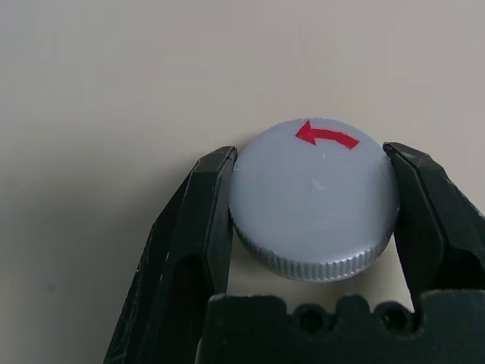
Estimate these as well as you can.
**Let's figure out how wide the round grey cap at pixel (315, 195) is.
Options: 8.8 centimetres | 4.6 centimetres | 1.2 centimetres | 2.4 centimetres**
4.6 centimetres

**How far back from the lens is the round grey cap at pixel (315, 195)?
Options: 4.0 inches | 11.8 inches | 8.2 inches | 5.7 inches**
4.0 inches

